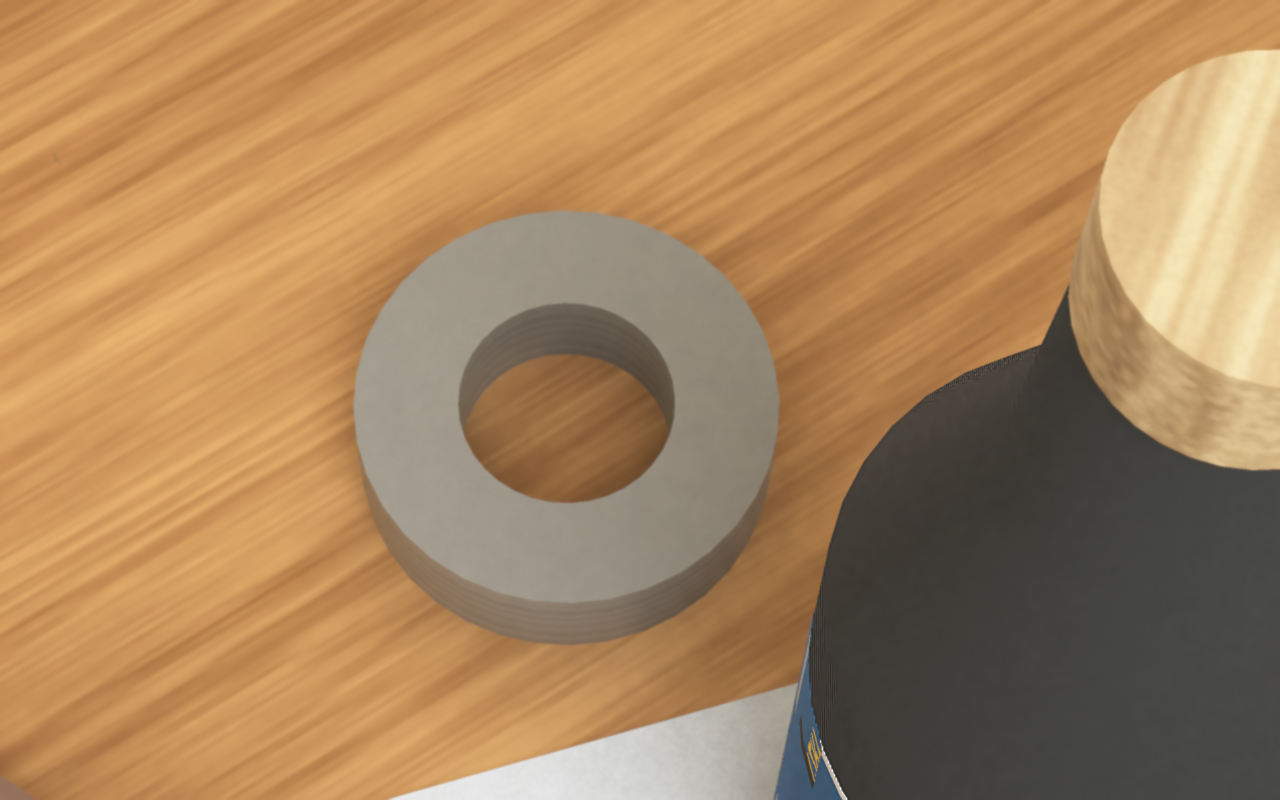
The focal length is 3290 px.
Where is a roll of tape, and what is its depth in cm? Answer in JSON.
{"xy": [521, 318], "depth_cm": 49.2}
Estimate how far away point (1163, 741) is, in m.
0.32
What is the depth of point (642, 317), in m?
0.49
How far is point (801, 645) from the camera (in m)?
0.49
